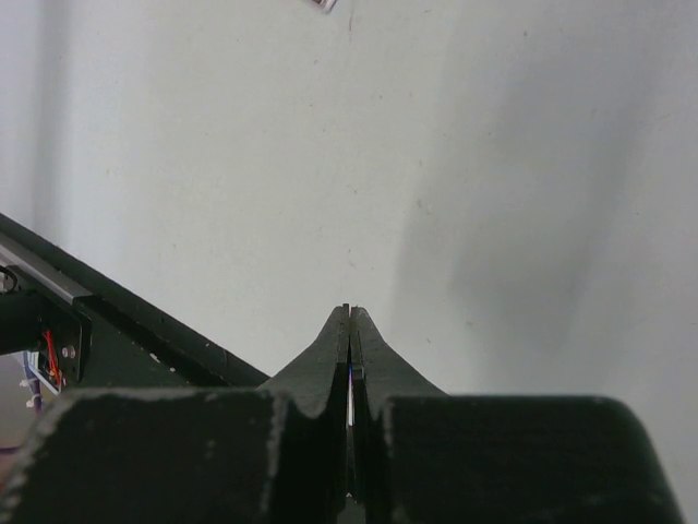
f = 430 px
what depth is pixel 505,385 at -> 0.199 meters
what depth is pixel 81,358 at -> 0.420 meters
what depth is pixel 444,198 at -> 0.210 meters
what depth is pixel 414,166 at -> 0.217 meters
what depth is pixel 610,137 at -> 0.169 meters
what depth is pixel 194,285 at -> 0.325 meters
